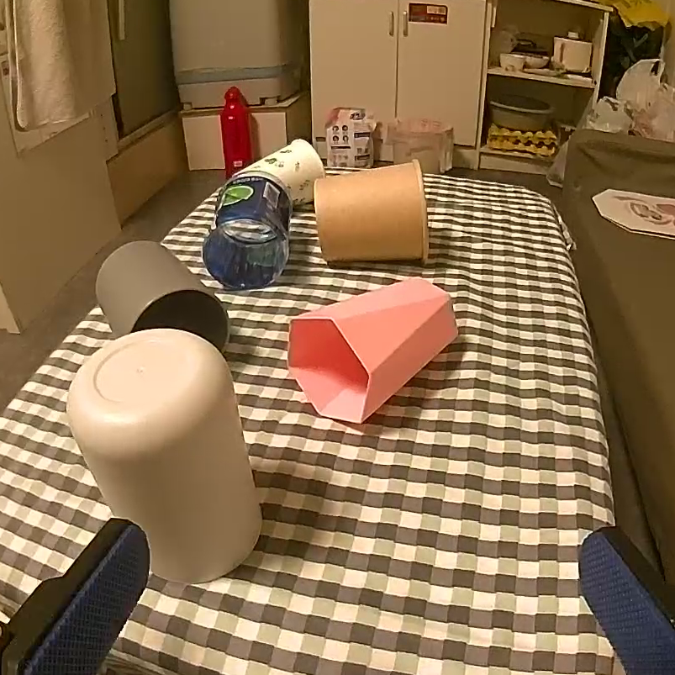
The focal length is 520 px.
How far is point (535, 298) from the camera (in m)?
0.403
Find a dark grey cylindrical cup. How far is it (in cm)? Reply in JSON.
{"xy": [145, 287], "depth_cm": 29.4}
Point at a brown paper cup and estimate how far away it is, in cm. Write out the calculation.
Location: (373, 214)
Edge pixels: (316, 221), (426, 211)
Size in pixels = sqrt((426 - 316)**2 + (221 - 211)**2) = 110 px
Actual size ~ 8.7 cm
Depth = focal length * actual size / size in pixels = 520 * 8.7 / 110 = 41.1 cm
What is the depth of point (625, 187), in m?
1.101
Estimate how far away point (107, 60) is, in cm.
128.6
